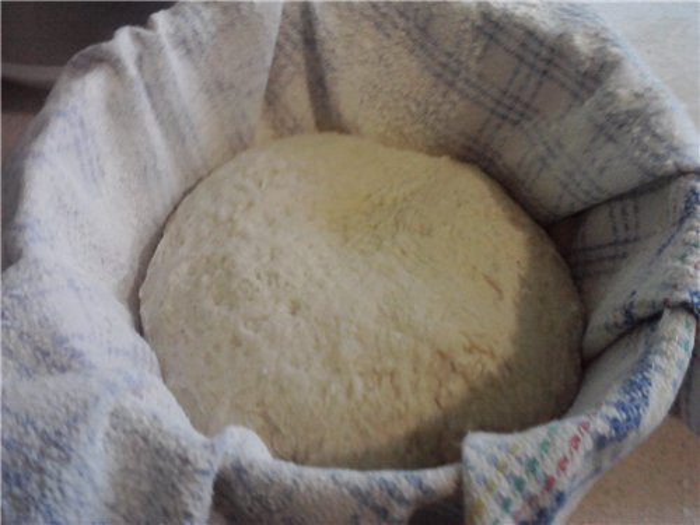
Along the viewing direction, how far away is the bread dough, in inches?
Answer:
20.1 in
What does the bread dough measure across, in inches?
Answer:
7.7 in
